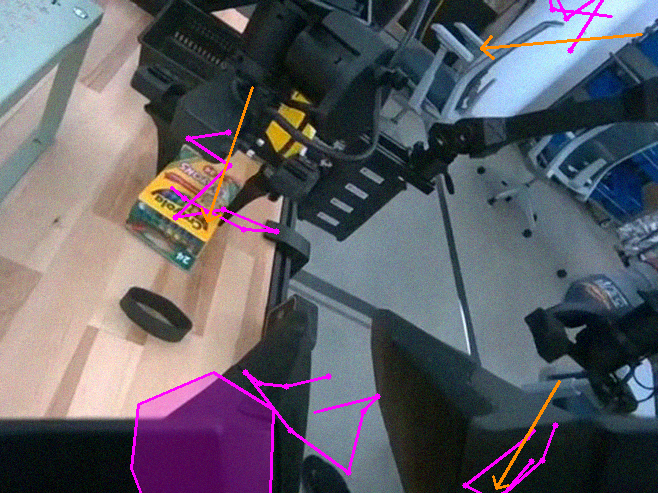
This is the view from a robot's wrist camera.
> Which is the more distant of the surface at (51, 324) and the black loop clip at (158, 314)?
the black loop clip at (158, 314)
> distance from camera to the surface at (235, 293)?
around 418 mm
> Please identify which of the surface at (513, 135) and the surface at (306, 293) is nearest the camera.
the surface at (513, 135)
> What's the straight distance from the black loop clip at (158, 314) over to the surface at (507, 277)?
around 2946 mm
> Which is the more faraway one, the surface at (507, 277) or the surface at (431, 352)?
the surface at (507, 277)
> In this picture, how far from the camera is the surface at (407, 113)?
around 3011 mm
